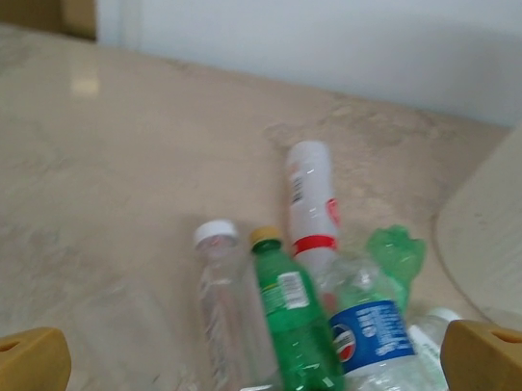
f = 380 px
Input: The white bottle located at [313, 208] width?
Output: 0.051 m
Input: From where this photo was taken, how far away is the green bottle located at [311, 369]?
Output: 0.285 m
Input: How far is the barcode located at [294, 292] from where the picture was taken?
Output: 0.315 m
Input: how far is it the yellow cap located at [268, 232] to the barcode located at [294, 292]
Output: 0.074 m
